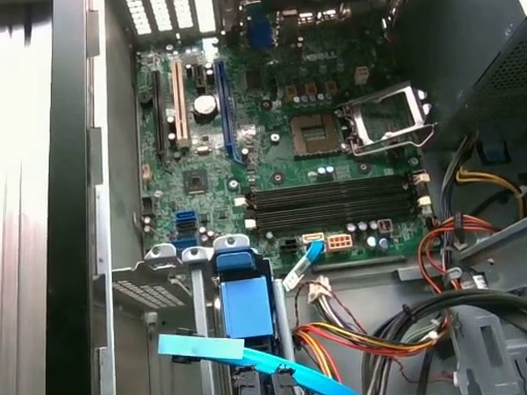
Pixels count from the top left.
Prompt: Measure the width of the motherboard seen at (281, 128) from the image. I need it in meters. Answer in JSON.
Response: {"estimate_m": 0.248}

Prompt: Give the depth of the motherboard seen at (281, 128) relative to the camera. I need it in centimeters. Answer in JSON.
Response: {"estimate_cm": 37.1}

